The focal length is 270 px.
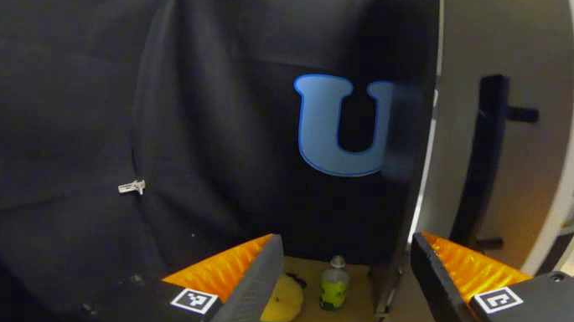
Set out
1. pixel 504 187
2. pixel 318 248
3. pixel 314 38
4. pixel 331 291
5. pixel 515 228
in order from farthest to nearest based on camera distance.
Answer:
pixel 318 248 > pixel 314 38 > pixel 331 291 > pixel 504 187 > pixel 515 228

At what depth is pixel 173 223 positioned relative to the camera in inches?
31.89

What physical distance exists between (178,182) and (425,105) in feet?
2.382

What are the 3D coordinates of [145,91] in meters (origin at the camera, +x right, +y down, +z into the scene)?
(-0.435, -0.205, 0.699)

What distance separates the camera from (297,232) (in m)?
0.789

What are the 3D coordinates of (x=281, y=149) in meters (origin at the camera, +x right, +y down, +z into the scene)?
(-0.016, -0.035, 0.728)

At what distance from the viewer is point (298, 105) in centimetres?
68.9

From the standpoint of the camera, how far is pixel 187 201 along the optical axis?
0.801 meters

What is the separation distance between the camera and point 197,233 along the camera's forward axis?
2.710 ft

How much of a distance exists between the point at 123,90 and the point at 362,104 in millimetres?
665

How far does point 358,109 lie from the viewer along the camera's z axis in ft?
2.163

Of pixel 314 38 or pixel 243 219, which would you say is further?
pixel 243 219

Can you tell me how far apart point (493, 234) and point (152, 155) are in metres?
0.840

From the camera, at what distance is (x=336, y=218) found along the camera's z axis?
75.2 cm

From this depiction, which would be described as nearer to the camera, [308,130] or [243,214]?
[308,130]

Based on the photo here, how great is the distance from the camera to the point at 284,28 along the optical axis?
64.6 centimetres

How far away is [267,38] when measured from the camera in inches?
26.05

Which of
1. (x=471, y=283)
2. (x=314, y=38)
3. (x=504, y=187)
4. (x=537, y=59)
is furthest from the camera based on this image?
(x=314, y=38)

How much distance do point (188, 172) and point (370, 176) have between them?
0.533 meters

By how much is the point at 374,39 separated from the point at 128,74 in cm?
69.7

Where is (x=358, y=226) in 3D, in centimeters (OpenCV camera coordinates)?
(19.6, 22.3, 74.6)

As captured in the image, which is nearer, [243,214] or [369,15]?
[369,15]

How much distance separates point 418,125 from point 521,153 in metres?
0.211
